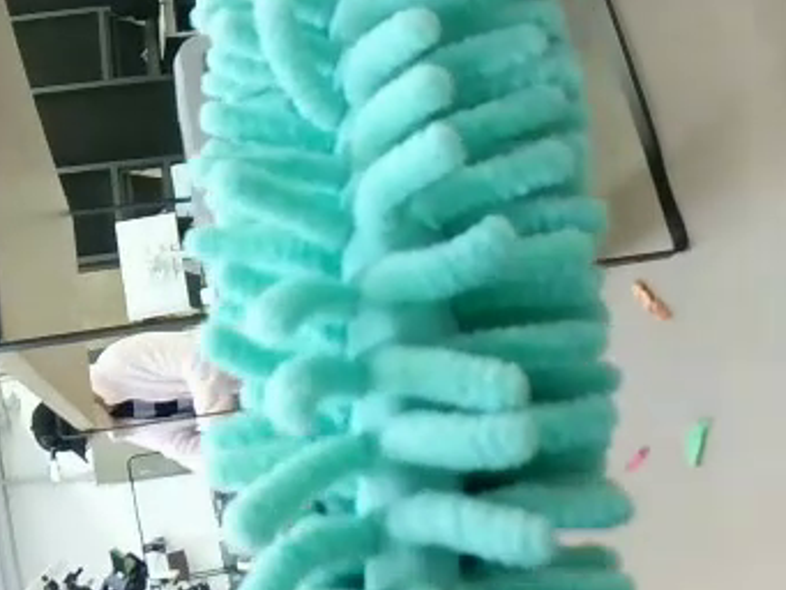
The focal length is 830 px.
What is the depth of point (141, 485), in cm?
584.8
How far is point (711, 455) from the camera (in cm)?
40.7
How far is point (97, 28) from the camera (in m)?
6.025
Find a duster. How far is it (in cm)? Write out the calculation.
Position in the image: (397, 247)
Edges: (209, 284), (595, 249)
Apparent size = sqrt((595 - 209)^2 + (284 - 249)^2) = 388 px
Real size: about 5.5 cm
Distance from the camera = focal length * real size / apparent size = 830 * 5.5 / 388 = 11.8 cm
